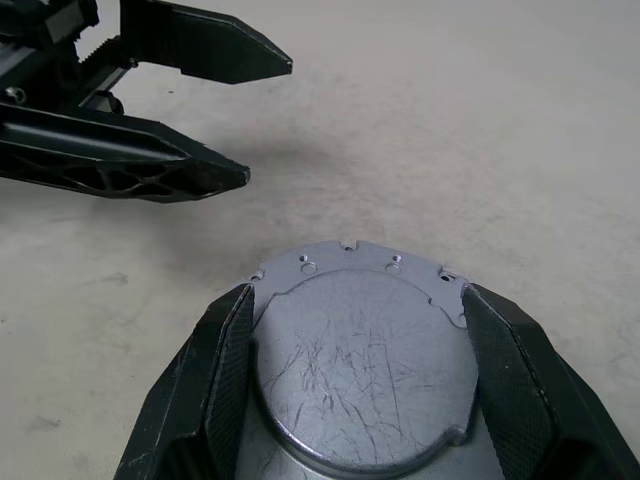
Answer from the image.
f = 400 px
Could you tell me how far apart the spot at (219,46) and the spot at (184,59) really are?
Approx. 18 mm.
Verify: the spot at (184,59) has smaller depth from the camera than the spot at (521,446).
No.
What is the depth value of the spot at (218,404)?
Approx. 69 mm.
